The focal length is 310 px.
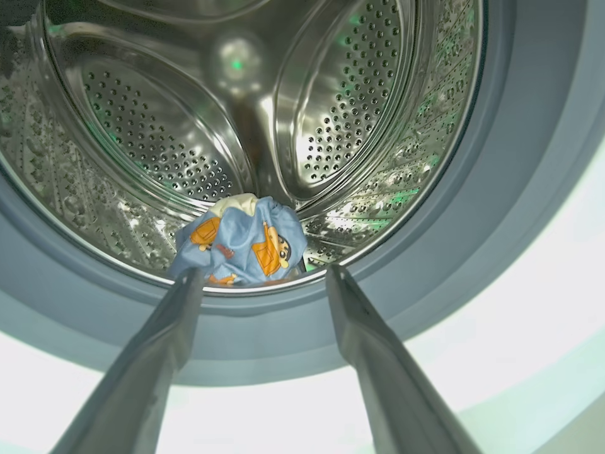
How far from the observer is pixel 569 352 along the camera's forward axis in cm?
21.2

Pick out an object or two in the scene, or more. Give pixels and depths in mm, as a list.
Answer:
- steel drum [154, 133]: 381 mm
- clothes [239, 242]: 284 mm

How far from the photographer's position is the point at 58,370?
0.545 feet

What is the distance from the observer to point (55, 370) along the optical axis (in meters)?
0.166

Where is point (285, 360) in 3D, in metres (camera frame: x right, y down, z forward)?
(-0.012, 0.087, 0.202)

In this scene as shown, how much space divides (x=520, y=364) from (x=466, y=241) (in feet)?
0.355

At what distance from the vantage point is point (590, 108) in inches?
4.85

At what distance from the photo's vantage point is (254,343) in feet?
0.680

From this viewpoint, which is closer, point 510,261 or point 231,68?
point 510,261

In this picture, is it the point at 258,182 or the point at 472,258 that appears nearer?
the point at 472,258

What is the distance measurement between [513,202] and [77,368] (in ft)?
0.817

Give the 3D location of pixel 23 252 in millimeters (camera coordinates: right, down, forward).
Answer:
(-153, 14, 151)

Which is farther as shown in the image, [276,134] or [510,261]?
[276,134]

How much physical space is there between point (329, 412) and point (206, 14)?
1.330 ft

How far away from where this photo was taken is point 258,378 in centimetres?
20.7

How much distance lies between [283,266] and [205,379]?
127 mm

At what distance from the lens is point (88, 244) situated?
206mm

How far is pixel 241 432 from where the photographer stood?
23.7 centimetres
